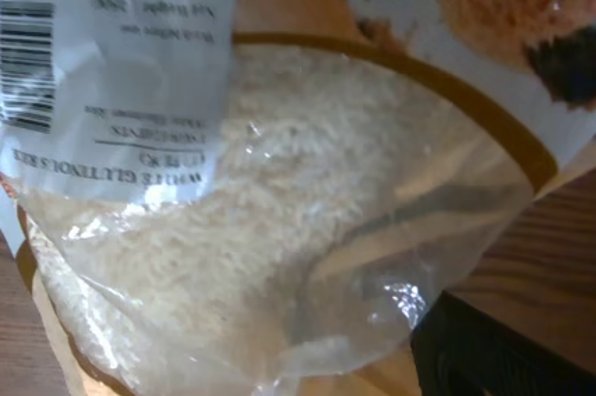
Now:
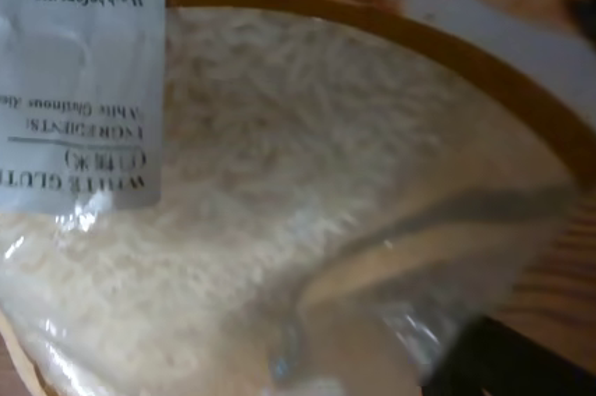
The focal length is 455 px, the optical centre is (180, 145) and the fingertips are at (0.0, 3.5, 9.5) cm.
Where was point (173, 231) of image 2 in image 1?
[215, 217]
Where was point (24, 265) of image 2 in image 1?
[87, 244]
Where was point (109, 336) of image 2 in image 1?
[151, 305]
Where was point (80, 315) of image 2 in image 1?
[128, 287]
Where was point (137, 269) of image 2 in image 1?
[182, 249]
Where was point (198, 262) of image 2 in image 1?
[232, 244]
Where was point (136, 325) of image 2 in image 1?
[174, 296]
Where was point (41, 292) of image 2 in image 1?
[97, 267]
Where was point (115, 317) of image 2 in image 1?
[157, 289]
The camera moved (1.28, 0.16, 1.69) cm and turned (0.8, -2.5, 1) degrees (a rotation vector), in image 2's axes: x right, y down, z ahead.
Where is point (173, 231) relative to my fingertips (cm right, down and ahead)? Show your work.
In image 1: (215, 217)
Lens distortion: small
With the camera's turn undone = (215, 217) rotated by (-0.8, 2.5, -1) degrees = (236, 223)
Parallax in x = 236 - 173 = 63 px
Pixels from centre = 236 - 180 = 56 px
Depth = (focal length * move right - pixels from centre * move ahead) / parallax = (455 * 1.28 - 56 * 1.69) / 63 = (582.4 - 94.64) / 63 = 487.76 / 63 = 7.7 cm
Right of the camera = (x - centre x) * depth / focal length = (173 - 180) * 7.7 / 455 = -0.1 cm
Down from the camera = (y - centre y) * depth / focal length = (231 - 145) * 7.7 / 455 = 1.5 cm
Offset = (right, down, depth) - fingertips = (-0.1, 1.5, 7.7) - (0.0, 3.5, 9.5) = (-0.1, -2.0, -1.8) cm
Between the fingers? no
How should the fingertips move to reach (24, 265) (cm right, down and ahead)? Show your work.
In image 1: (87, 244)
Lens distortion: small
With the camera's turn undone = (87, 244) rotated by (-0.8, 2.5, -1) degrees = (109, 251)
Parallax in x = 109 - 24 = 85 px
Pixels from centre = 109 - 180 = -71 px
Depth = (focal length * move right - pixels from centre * move ahead) / parallax = (455 * 1.28 - (-71) * 1.69) / 85 = (582.4 - (-119.99)) / 85 = 702.39 / 85 = 8.3 cm
Right of the camera = (x - centre x) * depth / focal length = (24 - 180) * 8.3 / 455 = -2.8 cm
Down from the camera = (y - centre y) * depth / focal length = (265 - 145) * 8.3 / 455 = 2.2 cm
Offset = (right, down, depth) - fingertips = (-2.8, 2.2, 8.3) - (0.0, 3.5, 9.5) = (-2.8, -1.3, -1.2) cm
Between the fingers? maybe
